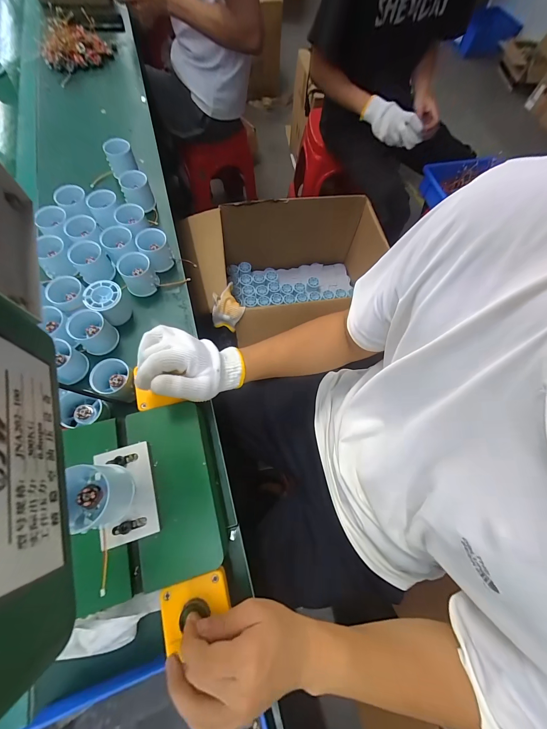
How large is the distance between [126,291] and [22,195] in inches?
14.18

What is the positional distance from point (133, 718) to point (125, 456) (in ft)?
0.90

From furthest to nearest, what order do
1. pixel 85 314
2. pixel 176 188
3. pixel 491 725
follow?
pixel 176 188 → pixel 85 314 → pixel 491 725

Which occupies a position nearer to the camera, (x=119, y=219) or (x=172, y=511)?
(x=172, y=511)

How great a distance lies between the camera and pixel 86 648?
316mm

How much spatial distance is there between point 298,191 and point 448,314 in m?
1.92

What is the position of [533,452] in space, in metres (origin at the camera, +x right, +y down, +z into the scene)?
(0.186, 0.063, 0.202)

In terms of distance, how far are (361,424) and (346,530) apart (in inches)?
8.05

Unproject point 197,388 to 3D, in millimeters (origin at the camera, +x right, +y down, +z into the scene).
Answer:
(-92, 30, 344)

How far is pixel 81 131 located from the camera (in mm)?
706

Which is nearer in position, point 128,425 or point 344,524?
point 128,425

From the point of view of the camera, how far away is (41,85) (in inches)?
28.40

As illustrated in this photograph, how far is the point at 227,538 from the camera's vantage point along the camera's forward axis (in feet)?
1.22

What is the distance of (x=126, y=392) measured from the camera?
15.61 inches

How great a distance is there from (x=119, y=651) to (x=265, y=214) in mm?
1188

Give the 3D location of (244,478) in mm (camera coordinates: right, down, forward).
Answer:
(-96, 379, 937)

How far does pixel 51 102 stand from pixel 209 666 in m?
1.14

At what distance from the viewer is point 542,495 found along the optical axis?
0.20 metres

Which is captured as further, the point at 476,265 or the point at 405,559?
the point at 405,559

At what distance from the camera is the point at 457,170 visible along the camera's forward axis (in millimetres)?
1071

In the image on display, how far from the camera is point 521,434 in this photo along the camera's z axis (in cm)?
20.8

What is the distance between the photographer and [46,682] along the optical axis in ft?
1.00

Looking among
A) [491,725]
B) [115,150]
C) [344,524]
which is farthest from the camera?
[115,150]
